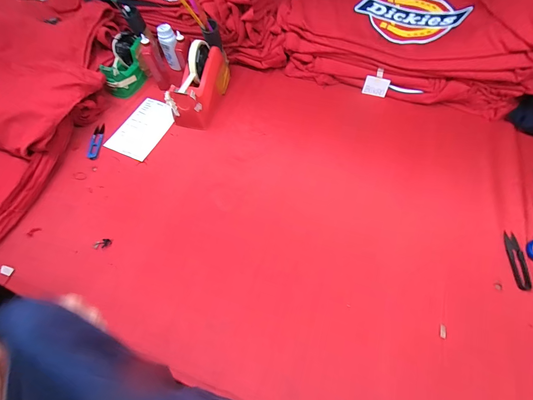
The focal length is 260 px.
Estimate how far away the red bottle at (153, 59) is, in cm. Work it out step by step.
Endpoints: (141, 36), (168, 89)
True size ≈ 14.2 cm
Size in the image = sqrt((168 - 141)^2 + (89 - 36)^2) = 59 px
Distance = focal length * true size / size in the image = 260 * 14.2 / 59 = 62.6 cm
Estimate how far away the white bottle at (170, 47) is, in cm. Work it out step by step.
Endpoints: (164, 23), (174, 70)
True size ≈ 11.9 cm
Size in the image = sqrt((174 - 164)^2 + (70 - 23)^2) = 48 px
Distance = focal length * true size / size in the image = 260 * 11.9 / 48 = 64.5 cm
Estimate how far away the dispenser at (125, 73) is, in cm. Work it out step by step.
Endpoints: (123, 31), (123, 98)
True size ≈ 16.6 cm
Size in the image = 98 - 31 = 67 px
Distance = focal length * true size / size in the image = 260 * 16.6 / 67 = 64.4 cm
